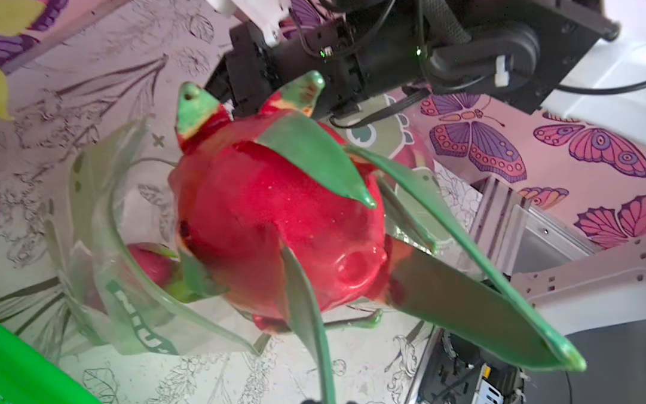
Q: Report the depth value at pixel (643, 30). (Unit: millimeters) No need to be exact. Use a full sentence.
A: The distance between the lens and pixel (643, 30) is 206 millimetres.
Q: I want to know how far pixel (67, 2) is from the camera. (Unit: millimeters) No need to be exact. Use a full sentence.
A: The image puts pixel (67, 2) at a depth of 648 millimetres.
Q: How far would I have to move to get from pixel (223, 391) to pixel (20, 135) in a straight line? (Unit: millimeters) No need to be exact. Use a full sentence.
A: The straight-line distance between pixel (223, 391) and pixel (20, 135) is 420 millimetres.
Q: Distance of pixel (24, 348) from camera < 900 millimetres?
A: Yes
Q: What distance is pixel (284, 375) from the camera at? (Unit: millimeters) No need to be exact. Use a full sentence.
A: Relative to the camera, pixel (284, 375) sits at a depth of 514 millimetres.
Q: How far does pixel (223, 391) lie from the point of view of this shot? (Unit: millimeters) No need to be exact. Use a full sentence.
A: Pixel (223, 391) sits 488 millimetres from the camera.
